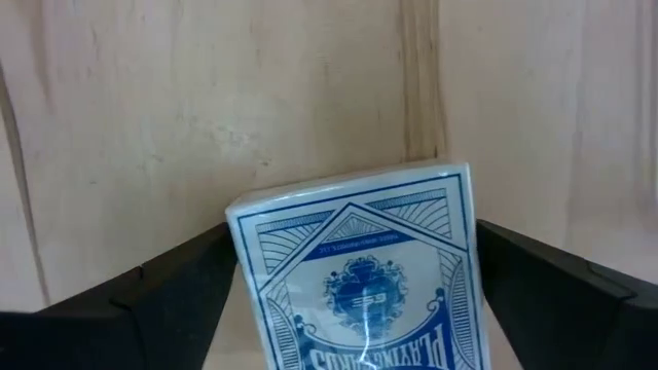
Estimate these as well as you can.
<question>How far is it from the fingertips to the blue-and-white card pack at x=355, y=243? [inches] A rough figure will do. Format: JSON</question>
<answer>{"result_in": 1}</answer>
